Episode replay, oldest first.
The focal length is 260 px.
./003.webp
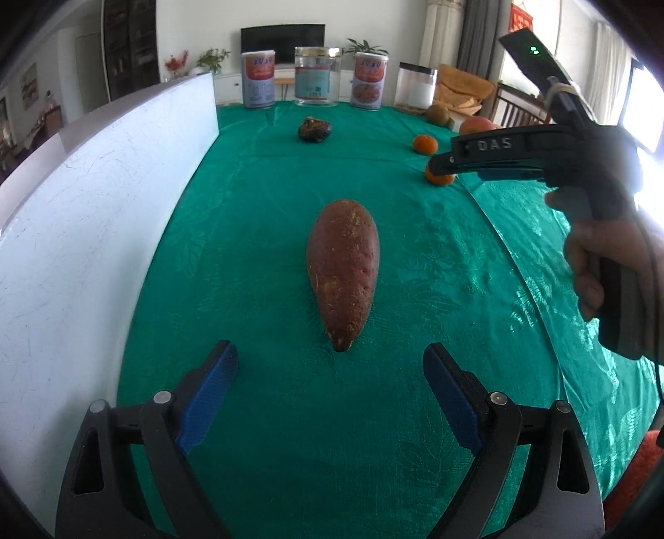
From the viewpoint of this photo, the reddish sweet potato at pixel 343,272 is 4.5 in away.
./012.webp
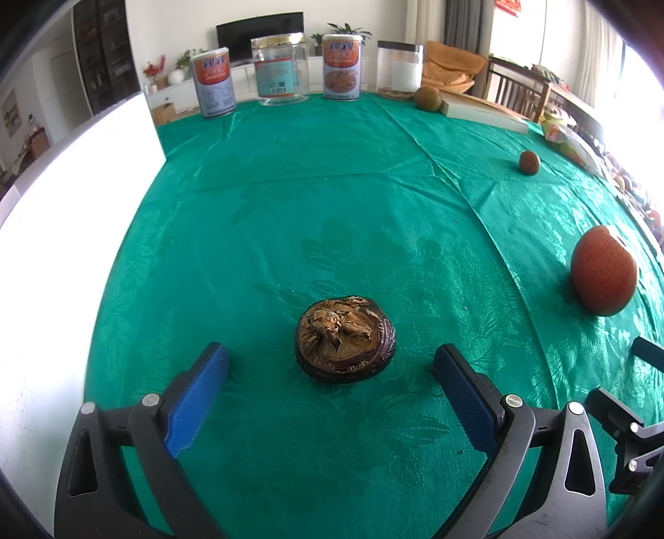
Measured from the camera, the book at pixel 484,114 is 12.6 in away.
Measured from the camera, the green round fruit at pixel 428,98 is 12.4 in away.
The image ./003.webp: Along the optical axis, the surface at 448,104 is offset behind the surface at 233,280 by 50.0 in.
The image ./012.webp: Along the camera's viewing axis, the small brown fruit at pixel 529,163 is 8.4 in out.
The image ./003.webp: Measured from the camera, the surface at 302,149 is 10.6 in away.
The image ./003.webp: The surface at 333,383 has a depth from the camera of 4.4 in.
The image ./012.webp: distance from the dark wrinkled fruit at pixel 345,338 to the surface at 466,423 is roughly 2.3 in
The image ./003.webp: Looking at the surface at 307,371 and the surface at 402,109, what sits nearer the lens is the surface at 307,371.
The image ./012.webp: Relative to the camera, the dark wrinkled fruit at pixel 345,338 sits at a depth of 3.6 in.
